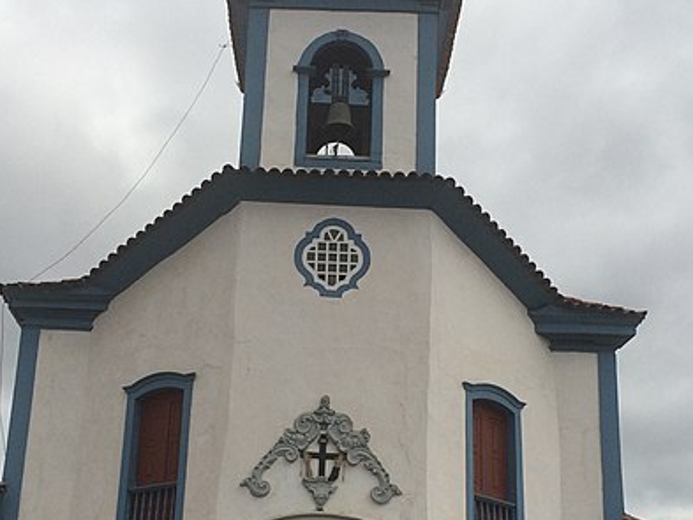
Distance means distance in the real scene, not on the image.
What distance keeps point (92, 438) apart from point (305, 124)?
4349 mm

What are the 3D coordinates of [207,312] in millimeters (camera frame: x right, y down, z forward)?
(-1489, 566, 12217)

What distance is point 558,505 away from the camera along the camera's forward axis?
12.6 metres

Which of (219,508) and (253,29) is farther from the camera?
(253,29)

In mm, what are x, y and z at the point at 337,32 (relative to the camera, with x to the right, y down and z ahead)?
(-108, -2705, 13966)

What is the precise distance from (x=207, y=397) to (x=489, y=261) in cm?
365

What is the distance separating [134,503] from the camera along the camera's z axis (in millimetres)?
11846

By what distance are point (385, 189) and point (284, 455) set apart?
3117 millimetres

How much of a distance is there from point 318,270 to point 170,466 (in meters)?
2.59

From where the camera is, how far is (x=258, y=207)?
12522 millimetres

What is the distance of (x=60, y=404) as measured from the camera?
504 inches

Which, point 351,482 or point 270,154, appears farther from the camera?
point 270,154

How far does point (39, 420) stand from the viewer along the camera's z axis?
12.7 m

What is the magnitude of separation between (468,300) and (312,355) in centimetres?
198

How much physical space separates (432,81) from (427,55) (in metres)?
0.38

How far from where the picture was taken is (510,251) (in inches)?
511

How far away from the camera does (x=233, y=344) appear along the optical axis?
38.6 feet

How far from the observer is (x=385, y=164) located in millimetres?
13188

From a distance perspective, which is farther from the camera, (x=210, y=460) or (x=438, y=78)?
(x=438, y=78)

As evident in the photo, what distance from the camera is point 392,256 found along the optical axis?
1231 centimetres

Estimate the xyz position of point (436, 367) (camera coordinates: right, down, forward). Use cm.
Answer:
(93, 111, 1181)
